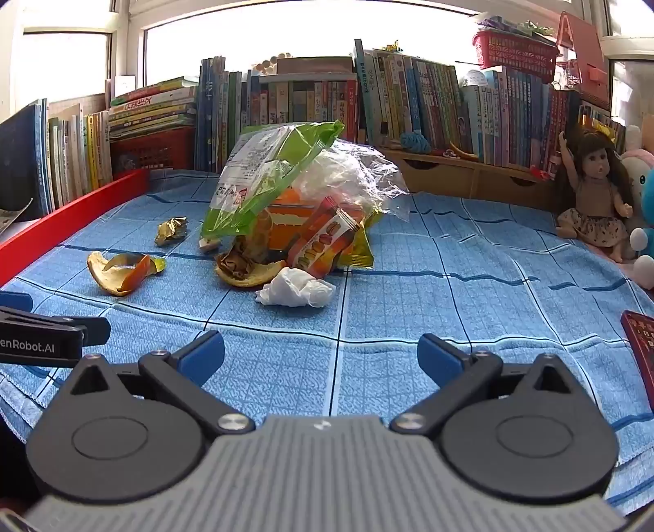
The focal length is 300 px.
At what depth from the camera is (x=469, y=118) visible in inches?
21.98

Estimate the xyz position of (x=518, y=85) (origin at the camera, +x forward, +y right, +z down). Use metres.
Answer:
(0.484, 0.431, -0.384)

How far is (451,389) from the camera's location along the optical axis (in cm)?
6.7

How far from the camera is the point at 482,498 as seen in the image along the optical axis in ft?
0.108

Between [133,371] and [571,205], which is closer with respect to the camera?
[133,371]

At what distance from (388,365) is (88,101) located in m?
0.996

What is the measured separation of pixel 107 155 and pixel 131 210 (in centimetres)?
22.8

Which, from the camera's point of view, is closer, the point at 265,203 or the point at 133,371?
the point at 133,371

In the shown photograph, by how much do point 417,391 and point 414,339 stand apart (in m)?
0.054

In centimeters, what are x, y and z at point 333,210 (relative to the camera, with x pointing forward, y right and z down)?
(28.1, 1.1, -4.7)

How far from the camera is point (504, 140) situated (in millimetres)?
537

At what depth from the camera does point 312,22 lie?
2.062 ft

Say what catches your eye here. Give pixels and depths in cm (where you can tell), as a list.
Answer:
- blue cloth (449, 286): 29.9 cm
- crumpled tissue (294, 288): 25.1 cm
- books (392, 102): 58.1 cm
- clear plastic bag (360, 175)
- windows (310, 37)

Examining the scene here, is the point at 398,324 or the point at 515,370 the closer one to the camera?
the point at 515,370

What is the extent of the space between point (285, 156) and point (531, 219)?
48.9 centimetres

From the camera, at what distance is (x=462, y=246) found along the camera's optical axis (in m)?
0.377

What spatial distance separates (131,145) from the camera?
0.581 m

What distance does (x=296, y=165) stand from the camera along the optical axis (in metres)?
0.286
